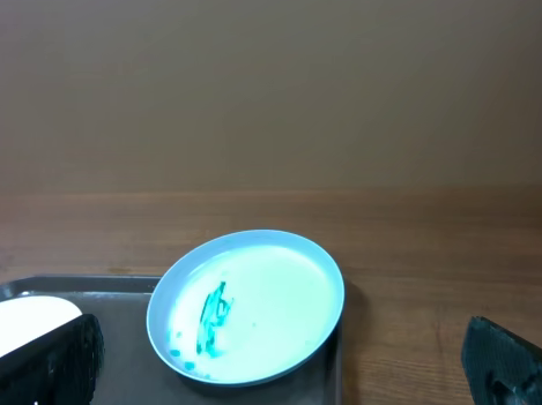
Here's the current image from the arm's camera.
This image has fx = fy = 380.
1. Right or left: which way to slide the gripper toward the pale-blue plate near column 246, row 307?
left
2. What is the forward (approach-axis) distance from the jaw tips to the pale-blue plate near column 246, row 307?
~0.208 meters
